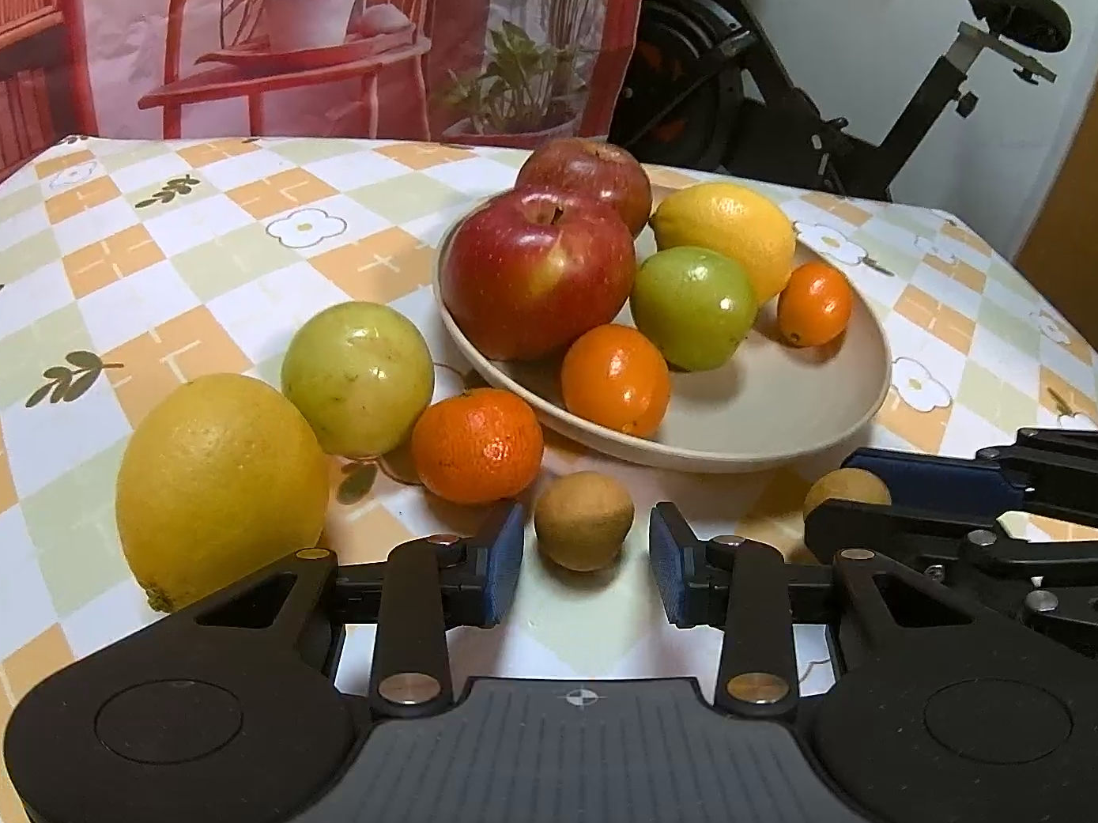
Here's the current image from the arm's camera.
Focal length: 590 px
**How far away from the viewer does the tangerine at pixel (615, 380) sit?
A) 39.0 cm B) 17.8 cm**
B

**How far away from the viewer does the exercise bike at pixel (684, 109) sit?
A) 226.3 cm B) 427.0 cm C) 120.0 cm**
C

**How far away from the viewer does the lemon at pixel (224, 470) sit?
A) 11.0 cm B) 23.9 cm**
A

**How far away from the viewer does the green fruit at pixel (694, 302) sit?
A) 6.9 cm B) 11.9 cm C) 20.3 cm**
C

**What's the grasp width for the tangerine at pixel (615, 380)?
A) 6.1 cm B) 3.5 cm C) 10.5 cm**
B

